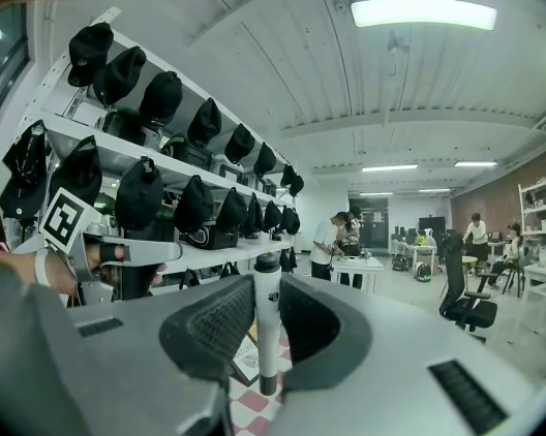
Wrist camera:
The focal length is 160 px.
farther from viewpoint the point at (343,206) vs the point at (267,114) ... The point at (343,206).
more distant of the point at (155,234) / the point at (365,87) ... The point at (365,87).
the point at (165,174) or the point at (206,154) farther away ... The point at (206,154).
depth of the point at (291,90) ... 160 cm.
